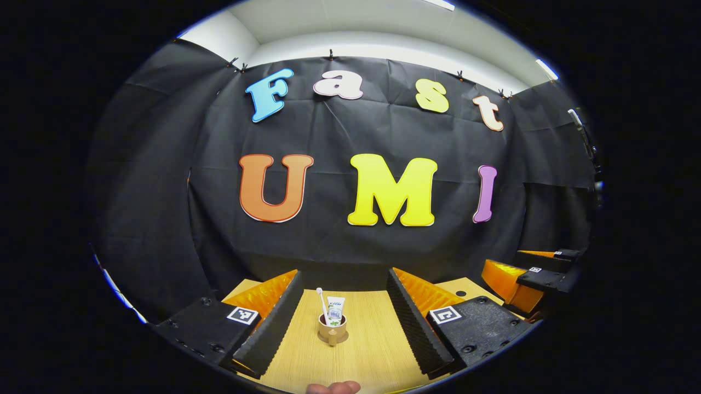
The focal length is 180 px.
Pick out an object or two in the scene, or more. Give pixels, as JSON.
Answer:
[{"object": "table", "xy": [378, 350]}]

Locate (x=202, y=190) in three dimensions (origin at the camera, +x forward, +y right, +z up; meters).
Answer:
(0.526, -0.597, 0.047)

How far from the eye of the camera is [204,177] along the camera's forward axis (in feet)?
1.736

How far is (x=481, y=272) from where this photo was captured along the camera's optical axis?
2.397 ft

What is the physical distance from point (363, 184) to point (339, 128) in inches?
10.77

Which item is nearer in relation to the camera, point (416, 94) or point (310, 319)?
point (310, 319)

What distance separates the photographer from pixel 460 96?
676mm

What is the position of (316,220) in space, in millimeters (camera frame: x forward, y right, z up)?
(643, -123, -82)

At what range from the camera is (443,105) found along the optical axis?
675 mm

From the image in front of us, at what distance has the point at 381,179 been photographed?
0.658 meters

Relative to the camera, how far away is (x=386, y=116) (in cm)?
65.9

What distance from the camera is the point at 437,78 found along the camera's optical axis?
66.8cm

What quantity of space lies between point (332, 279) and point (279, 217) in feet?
1.180

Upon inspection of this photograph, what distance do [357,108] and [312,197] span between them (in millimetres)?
461

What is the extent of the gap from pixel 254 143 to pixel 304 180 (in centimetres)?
29.2

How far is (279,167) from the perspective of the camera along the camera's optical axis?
0.626 metres

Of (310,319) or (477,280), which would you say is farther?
(477,280)
